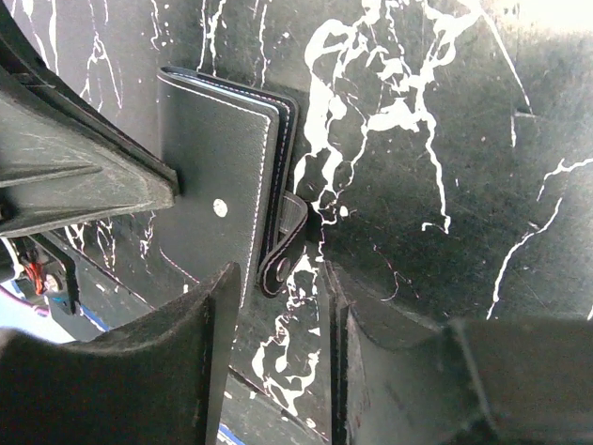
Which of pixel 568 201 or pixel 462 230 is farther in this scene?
pixel 462 230

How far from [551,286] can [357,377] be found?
92 millimetres

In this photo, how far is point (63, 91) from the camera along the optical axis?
168mm

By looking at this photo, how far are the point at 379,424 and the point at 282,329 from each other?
0.476 feet

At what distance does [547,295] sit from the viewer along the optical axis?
0.128 metres

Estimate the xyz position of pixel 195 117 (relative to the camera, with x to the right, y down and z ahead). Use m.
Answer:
(-0.045, -0.046, 0.164)

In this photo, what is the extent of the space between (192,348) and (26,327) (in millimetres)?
527

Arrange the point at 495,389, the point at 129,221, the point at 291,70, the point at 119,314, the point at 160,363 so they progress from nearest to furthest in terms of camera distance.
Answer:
the point at 495,389
the point at 160,363
the point at 291,70
the point at 129,221
the point at 119,314

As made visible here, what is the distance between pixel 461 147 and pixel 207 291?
97mm

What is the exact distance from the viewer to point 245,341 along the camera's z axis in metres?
0.231

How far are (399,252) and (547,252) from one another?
52 mm

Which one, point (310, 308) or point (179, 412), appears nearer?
point (179, 412)

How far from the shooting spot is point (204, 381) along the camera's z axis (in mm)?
91

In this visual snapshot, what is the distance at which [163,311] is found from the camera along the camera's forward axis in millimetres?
92

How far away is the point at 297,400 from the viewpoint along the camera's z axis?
0.735ft

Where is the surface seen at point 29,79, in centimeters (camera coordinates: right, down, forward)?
(-11.6, -6.2, 16.0)

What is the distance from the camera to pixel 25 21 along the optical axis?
24.2cm

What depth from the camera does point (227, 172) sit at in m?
0.162

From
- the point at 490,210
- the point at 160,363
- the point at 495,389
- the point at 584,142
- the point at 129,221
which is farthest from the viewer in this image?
the point at 129,221

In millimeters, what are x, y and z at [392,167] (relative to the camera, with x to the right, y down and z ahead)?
(37, -21, 143)

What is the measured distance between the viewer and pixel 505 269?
133 millimetres

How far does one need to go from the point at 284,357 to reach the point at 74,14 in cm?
23.4

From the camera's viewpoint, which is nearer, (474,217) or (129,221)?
(474,217)
